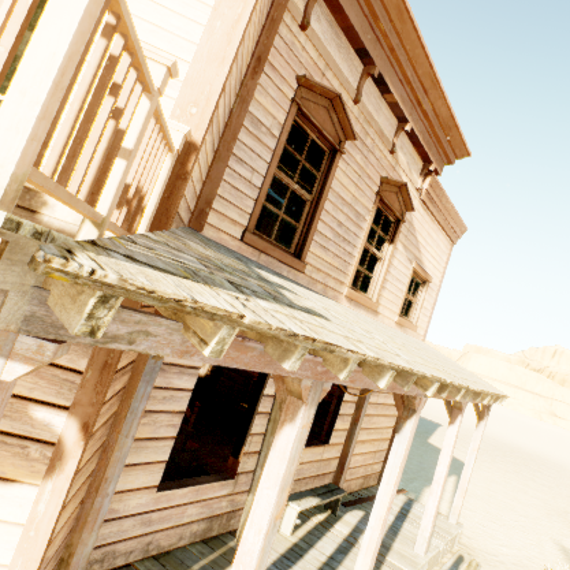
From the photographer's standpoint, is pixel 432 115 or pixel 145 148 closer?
pixel 145 148

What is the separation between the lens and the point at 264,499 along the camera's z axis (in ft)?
10.6

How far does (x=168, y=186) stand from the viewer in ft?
11.1

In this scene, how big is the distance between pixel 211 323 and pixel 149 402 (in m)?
2.93

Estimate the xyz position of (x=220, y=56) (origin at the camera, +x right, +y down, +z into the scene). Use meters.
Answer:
(-0.46, -1.75, 3.48)

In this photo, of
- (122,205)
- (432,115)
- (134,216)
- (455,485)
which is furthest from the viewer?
(455,485)

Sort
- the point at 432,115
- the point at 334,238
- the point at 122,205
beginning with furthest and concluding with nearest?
the point at 432,115 > the point at 334,238 > the point at 122,205

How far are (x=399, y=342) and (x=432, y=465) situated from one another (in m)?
11.7

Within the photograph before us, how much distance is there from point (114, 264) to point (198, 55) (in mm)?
2425

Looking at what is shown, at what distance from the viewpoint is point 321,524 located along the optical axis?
7125 mm

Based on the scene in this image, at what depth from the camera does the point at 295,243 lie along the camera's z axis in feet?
20.0

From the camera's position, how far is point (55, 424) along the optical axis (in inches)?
129

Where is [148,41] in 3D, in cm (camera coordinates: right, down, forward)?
(-98, -181, 345)

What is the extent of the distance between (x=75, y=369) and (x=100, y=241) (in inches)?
68.2

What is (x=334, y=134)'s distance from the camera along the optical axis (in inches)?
238

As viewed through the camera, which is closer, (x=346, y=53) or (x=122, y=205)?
(x=122, y=205)

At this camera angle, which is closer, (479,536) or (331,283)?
(331,283)

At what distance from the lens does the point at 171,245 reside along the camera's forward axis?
2.88 m

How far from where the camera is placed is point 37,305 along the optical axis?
1.73 metres

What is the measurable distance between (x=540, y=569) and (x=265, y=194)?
998 centimetres

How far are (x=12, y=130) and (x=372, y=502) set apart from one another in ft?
30.4

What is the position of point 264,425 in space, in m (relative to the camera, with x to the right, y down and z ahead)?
(-0.24, 1.99, 6.25)

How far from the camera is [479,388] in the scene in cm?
639
